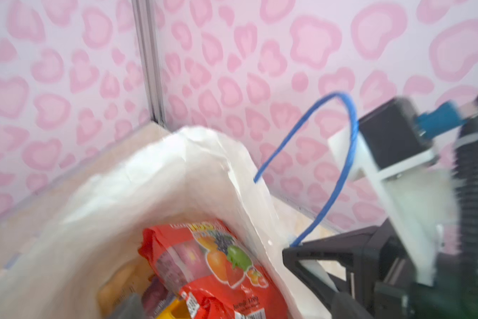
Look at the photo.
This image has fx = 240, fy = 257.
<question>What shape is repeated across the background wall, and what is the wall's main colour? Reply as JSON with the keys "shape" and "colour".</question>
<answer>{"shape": "heart", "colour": "pink"}</answer>
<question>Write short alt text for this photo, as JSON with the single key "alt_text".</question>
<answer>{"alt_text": "A black robot gripper at the side of an open white bag with a red packet inside, in front of a patterned pink backdrop."}</answer>
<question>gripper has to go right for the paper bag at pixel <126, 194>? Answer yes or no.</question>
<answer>no</answer>
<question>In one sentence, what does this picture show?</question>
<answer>A wrist-camera view shows a black gripper by the edge of an open white bag that holds a red fruit-themed packet and other items, with a pink backdrop behind.</answer>
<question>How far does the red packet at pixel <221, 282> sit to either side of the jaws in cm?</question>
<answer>left 1.4</answer>
